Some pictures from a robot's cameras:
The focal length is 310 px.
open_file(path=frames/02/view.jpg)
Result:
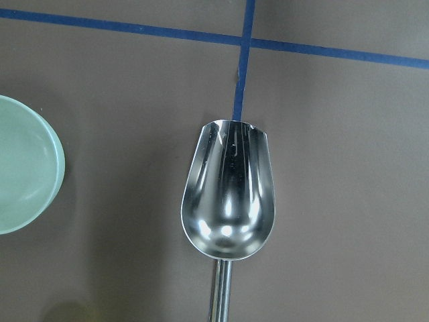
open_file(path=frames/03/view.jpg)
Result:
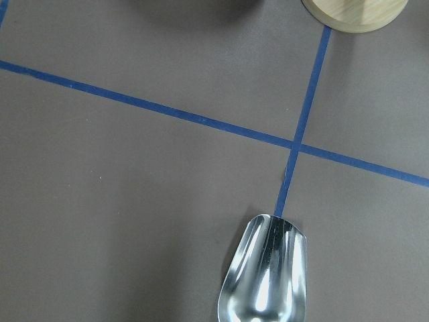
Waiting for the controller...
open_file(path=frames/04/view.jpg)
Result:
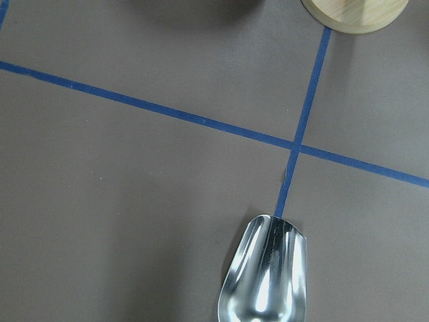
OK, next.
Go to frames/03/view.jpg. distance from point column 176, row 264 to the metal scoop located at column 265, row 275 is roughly 10.5 cm
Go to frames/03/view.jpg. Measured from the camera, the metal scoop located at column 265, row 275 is 35.1 cm away.
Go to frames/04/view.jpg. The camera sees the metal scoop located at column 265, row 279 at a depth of 35.1 cm.
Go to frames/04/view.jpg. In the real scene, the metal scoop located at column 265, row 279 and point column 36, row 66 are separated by 37.6 cm, point to point.
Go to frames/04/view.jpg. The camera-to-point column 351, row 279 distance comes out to 37.6 cm.
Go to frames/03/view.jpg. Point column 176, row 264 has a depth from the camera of 37.3 cm.
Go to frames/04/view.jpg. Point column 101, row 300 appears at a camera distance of 36.9 cm.
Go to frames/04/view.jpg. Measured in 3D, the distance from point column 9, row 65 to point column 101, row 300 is 30.8 cm.
